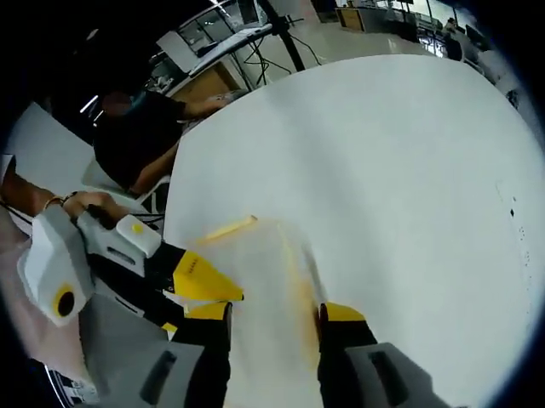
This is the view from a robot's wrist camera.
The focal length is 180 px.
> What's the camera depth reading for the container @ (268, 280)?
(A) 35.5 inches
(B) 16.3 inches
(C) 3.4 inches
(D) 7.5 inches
D
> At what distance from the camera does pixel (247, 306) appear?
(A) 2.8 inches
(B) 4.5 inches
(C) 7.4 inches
C
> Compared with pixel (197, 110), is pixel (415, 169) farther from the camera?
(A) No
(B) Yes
A
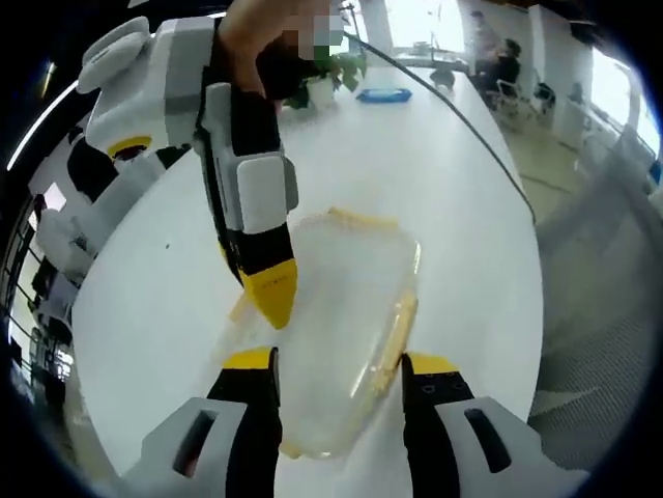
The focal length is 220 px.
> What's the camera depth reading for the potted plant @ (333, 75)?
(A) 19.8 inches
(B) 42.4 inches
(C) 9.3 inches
A
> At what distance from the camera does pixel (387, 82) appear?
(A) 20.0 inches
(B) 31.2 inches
B
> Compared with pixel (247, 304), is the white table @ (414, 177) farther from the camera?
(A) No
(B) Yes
B
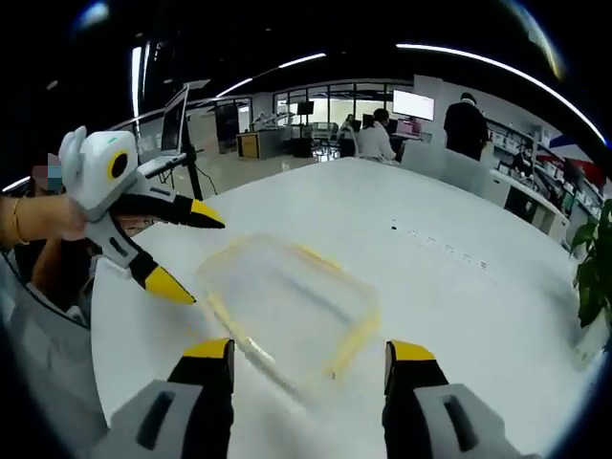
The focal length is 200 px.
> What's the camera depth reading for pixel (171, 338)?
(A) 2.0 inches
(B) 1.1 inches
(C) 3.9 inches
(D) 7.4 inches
D
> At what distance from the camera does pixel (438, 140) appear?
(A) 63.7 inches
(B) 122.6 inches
B
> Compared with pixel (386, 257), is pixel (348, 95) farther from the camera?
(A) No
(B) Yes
B
